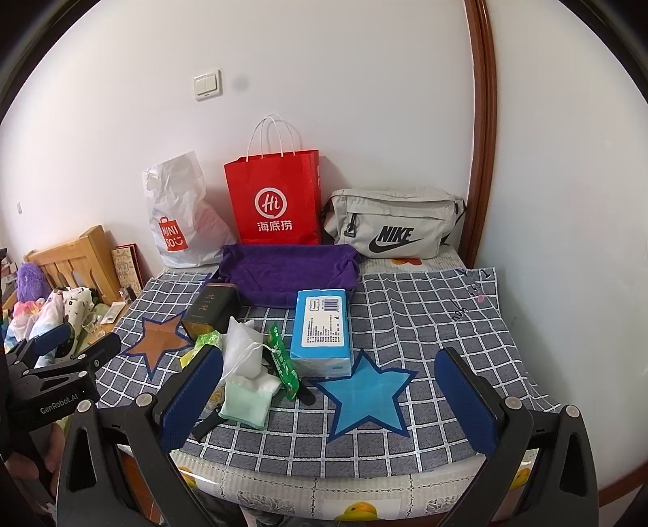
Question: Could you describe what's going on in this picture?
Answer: A surface covered with a checked cloth holds two star shapes, a blue and white box, a dark box and some small packets and wrappers. Behind them, against a pale wall, are a white plastic bag, a red paper bag, a folded purple cloth and a light Nike bag. Black gripper parts with blue pads reach in from the lower edges.

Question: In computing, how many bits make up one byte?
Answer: Eight bits

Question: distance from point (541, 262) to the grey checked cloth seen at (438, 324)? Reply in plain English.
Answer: About 305 millimetres, straight-line.

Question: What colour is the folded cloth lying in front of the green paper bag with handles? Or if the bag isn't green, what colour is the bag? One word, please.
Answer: Red

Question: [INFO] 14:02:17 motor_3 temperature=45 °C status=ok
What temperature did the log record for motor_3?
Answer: The log recorded 45 °C for motor_3.

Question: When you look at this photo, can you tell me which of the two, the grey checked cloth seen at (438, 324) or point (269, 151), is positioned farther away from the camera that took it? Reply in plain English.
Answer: Point (269, 151) is farther.

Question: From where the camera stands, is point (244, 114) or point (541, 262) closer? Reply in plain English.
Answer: Closer: point (541, 262)

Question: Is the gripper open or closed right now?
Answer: The gripper is open.

